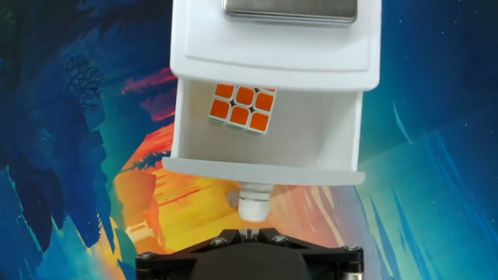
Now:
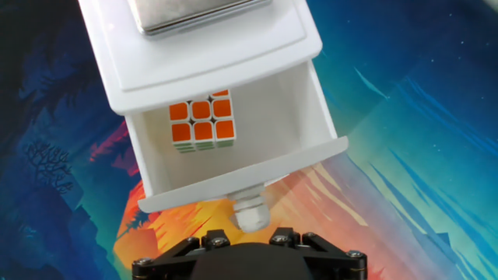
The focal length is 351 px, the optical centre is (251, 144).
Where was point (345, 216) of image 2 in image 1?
[328, 232]
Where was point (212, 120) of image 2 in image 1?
[251, 109]
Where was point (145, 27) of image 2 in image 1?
[228, 7]
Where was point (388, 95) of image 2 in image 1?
[412, 140]
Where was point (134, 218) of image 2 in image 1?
[142, 160]
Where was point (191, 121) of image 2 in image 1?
[232, 103]
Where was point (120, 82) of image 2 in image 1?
[187, 48]
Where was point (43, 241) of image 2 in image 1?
[54, 148]
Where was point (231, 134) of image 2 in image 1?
[263, 128]
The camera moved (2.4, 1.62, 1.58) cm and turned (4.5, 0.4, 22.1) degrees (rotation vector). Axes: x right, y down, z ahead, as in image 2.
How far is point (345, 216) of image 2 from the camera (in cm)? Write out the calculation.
Same point in image 1: (328, 232)
Lens distortion: small
With the camera's turn undone = (328, 232) rotated by (-4.5, -0.4, -22.1) degrees = (360, 225)
Shift in x = 360 - 345 = 15 px
Pixels from centre = 360 - 251 = 109 px
Depth = (focal length * move right - pixels from centre * move ahead) / shift = (351 * 2.4 - 109 * 1.58) / 15 = (842.4 - 172.22) / 15 = 670.18 / 15 = 44.7 cm
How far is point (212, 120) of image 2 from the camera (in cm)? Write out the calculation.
Same point in image 1: (251, 109)
Lens distortion: small
With the camera's turn undone = (251, 109) rotated by (-4.5, -0.4, -22.1) degrees = (241, 139)
Shift in x = 241 - 212 = 29 px
Pixels from centre = 241 - 251 = -10 px
Depth = (focal length * move right - pixels from centre * move ahead) / shift = (351 * 2.4 - (-10) * 1.58) / 29 = (842.4 - (-15.8)) / 29 = 858.2 / 29 = 29.6 cm
